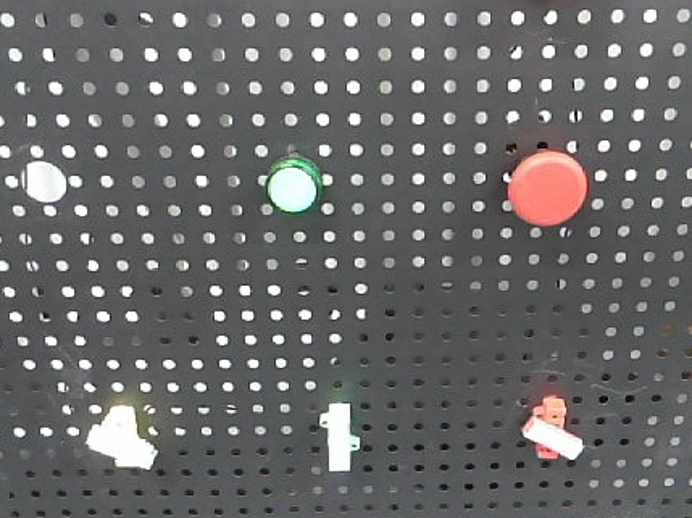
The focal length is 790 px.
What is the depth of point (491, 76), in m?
0.387
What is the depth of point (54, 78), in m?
0.384
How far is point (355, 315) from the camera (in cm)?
44.5
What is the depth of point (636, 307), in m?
0.447
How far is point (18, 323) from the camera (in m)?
0.445
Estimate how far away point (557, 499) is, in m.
0.506
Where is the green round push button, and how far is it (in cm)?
(294, 184), 39.4 cm
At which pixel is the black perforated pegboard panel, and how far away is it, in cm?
(258, 254), 42.3 cm
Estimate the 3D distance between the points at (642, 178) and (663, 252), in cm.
4.6
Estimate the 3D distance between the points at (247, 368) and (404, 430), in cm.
10.0
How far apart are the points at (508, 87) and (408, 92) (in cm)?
4.9
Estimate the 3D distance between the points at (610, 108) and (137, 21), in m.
0.231
